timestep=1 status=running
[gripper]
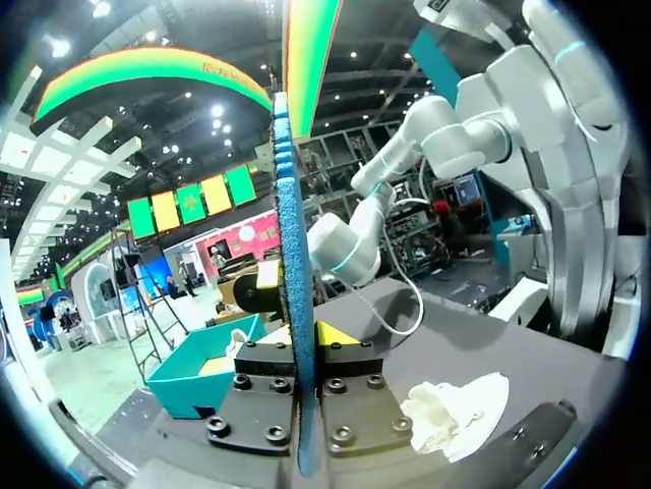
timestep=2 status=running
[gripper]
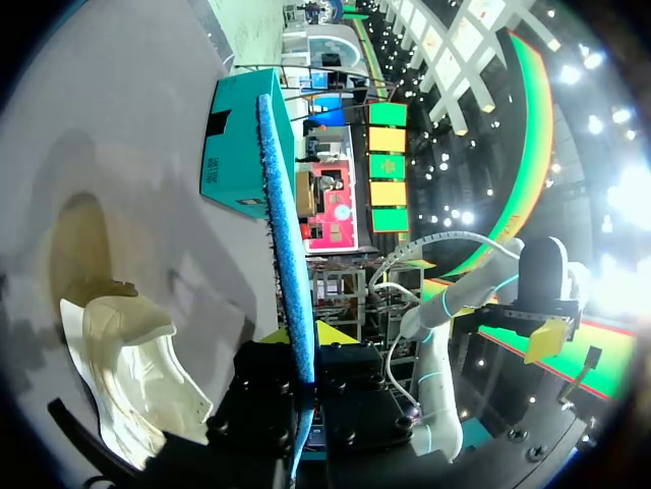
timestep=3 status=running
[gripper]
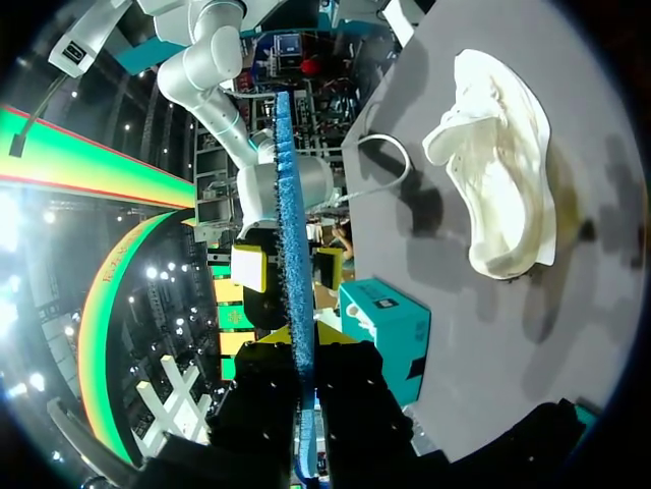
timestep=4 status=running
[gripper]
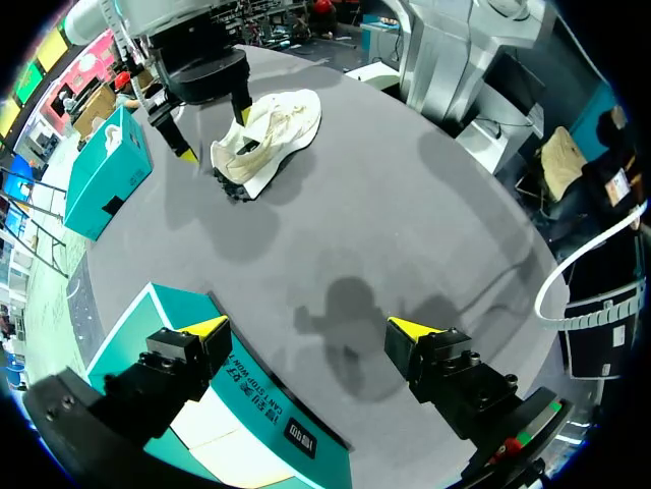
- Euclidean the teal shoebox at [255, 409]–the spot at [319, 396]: 0.4 feet
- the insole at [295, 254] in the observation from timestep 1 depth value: 0.2 feet
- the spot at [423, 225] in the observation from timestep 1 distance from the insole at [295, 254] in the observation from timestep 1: 9.4 feet
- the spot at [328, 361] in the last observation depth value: 0.9 feet
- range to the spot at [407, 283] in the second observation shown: 7.8 feet
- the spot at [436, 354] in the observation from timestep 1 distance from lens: 1.3 feet
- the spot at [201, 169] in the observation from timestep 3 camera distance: 7.3 feet
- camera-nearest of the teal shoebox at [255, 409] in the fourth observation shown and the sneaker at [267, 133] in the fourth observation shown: the teal shoebox
